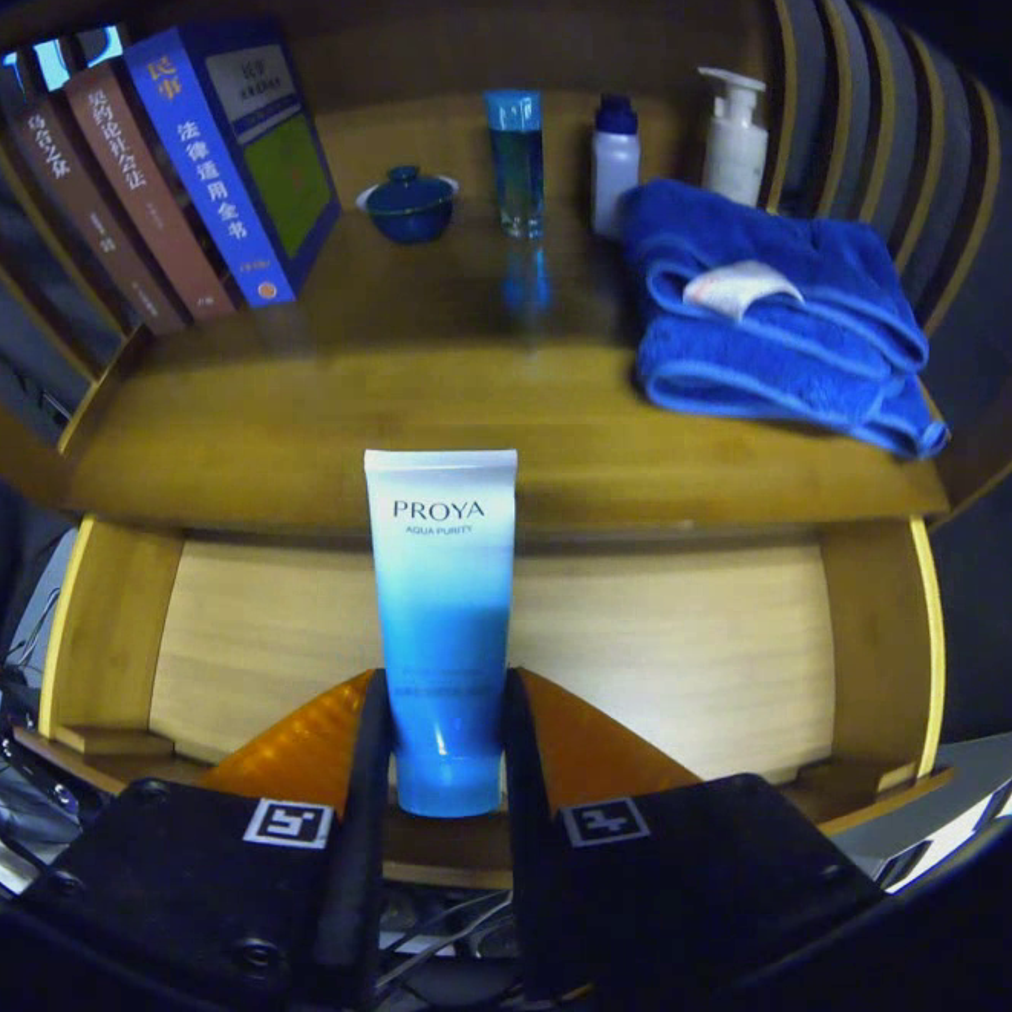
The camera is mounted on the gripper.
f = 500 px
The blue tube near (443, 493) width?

Around 3.1 cm.

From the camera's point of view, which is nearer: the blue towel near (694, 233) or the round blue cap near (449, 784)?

The round blue cap.

